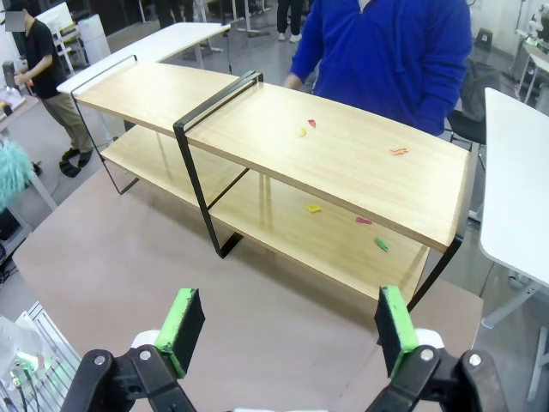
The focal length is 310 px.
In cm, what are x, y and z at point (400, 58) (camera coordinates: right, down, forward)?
(27.6, -34.9, 61.2)

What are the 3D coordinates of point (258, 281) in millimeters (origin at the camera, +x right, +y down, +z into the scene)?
(-48, 163, 724)

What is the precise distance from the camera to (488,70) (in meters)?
1.930

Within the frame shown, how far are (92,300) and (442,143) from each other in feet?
2.813

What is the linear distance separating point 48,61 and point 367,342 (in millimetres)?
2174

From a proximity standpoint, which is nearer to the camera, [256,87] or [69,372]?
[256,87]

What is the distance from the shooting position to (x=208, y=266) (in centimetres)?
75.9

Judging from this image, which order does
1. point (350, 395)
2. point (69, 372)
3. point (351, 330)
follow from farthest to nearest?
1. point (69, 372)
2. point (351, 330)
3. point (350, 395)

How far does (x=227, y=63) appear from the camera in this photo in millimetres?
3227

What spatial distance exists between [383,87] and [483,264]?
4.547ft

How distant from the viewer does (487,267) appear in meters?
1.497

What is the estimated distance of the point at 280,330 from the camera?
63.6 centimetres

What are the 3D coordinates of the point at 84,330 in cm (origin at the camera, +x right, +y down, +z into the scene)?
(-48.4, 29.5, 63.1)

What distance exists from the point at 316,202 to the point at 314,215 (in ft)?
0.125

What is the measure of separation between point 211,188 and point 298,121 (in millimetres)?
283

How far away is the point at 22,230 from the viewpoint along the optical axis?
1779 millimetres

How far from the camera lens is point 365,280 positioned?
1.640ft

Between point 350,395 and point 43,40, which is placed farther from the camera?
point 43,40

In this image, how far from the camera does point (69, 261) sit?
776 millimetres

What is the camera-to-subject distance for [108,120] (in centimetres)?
221.1

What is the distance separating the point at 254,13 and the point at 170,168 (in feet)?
16.039

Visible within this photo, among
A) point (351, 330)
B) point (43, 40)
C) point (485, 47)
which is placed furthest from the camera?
point (485, 47)

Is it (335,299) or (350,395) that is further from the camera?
(335,299)
